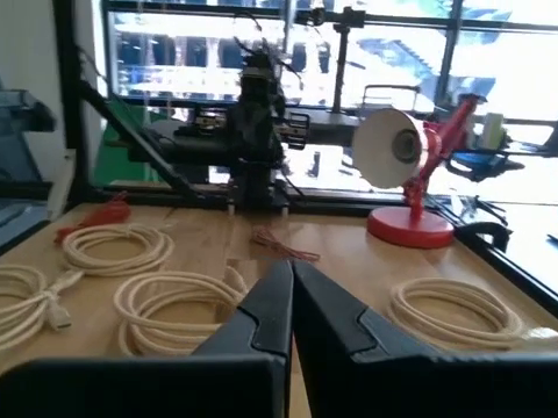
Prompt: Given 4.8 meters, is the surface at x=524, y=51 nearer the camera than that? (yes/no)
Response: Yes.

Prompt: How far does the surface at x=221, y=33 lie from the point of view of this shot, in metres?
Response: 3.17

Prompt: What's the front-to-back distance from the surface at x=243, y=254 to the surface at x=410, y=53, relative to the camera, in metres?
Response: 2.86

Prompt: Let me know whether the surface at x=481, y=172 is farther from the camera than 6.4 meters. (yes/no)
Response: No.

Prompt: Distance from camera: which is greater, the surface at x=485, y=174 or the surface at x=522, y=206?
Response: surface at x=522, y=206

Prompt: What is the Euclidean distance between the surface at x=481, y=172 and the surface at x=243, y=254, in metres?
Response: 2.94

